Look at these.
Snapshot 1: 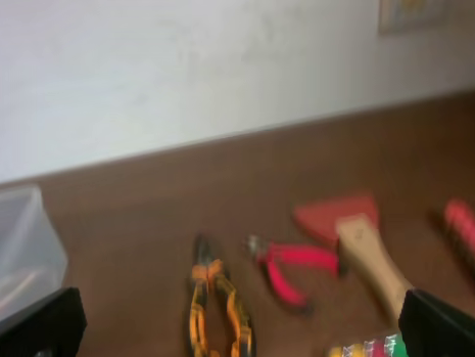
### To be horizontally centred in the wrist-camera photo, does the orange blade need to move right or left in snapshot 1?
Left

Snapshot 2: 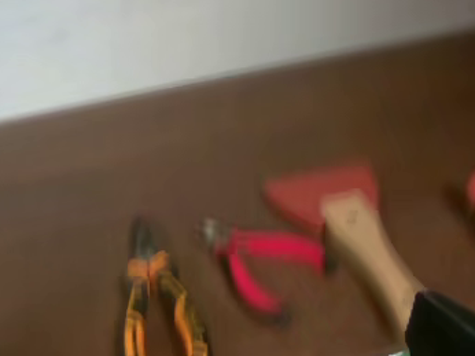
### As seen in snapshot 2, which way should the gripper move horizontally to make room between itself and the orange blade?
Left

